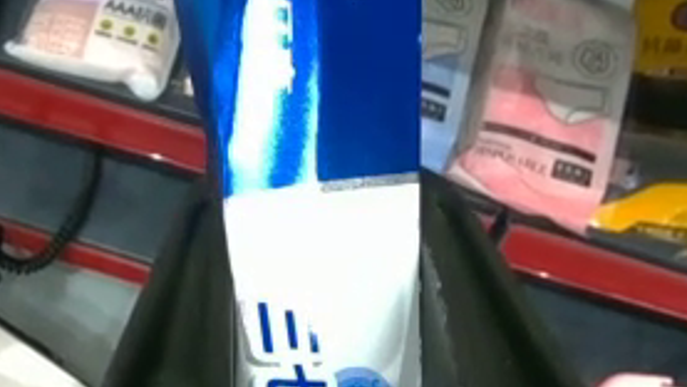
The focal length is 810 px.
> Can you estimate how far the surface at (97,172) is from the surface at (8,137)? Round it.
5 inches
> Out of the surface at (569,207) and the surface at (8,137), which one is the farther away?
the surface at (8,137)
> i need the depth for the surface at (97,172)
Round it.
41 inches
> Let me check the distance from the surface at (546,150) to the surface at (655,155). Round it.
4 inches
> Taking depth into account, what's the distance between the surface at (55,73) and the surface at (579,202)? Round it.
17 inches
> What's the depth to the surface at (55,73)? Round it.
25 inches
